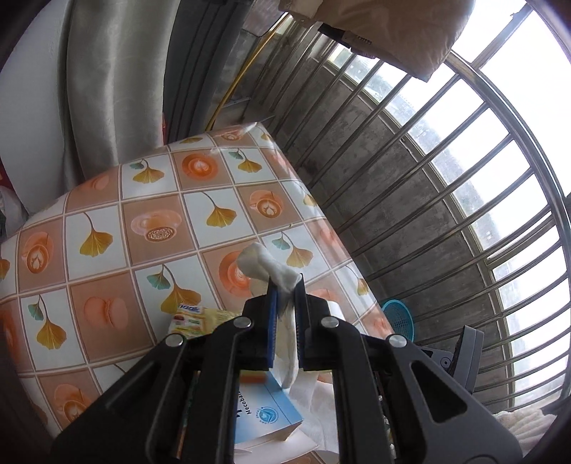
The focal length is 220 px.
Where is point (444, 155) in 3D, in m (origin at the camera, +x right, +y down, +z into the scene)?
(0.658, -0.303, 0.708)

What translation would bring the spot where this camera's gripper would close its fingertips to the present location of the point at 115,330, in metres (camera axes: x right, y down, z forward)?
(-0.192, 0.081, 0.040)

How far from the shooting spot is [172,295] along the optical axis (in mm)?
230

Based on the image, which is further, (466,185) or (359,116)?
(359,116)

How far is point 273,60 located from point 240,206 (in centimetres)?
134.3

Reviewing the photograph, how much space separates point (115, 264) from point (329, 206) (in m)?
1.122

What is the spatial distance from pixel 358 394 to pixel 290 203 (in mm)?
373

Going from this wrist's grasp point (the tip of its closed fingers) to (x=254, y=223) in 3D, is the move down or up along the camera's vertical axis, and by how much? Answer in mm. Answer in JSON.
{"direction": "up", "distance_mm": 41}

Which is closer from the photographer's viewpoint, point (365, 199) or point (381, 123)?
point (381, 123)

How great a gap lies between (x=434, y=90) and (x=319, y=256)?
0.840 meters

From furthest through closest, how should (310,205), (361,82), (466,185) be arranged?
1. (361,82)
2. (466,185)
3. (310,205)

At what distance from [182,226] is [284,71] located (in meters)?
1.317

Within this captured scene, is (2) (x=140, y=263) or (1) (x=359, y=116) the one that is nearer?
(2) (x=140, y=263)

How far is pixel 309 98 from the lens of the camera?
3.554 ft

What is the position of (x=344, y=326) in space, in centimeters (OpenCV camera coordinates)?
(2.3, 3.9, 7.9)

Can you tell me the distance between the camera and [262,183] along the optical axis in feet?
1.319

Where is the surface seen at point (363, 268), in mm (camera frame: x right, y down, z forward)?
(416, 217, 1126)

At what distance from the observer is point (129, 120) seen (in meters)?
0.460

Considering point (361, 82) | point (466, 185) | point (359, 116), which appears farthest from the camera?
point (359, 116)

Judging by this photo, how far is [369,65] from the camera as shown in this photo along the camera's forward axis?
2.527 ft

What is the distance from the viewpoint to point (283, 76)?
3.792 feet

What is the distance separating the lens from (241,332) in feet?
0.247

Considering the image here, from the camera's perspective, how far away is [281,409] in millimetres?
140

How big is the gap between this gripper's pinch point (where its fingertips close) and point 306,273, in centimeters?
21.8

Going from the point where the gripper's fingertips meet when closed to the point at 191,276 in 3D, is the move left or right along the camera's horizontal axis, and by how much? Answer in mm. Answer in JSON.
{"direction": "left", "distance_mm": 120}

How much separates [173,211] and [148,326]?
6.42 inches

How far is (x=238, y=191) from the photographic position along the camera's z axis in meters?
0.365
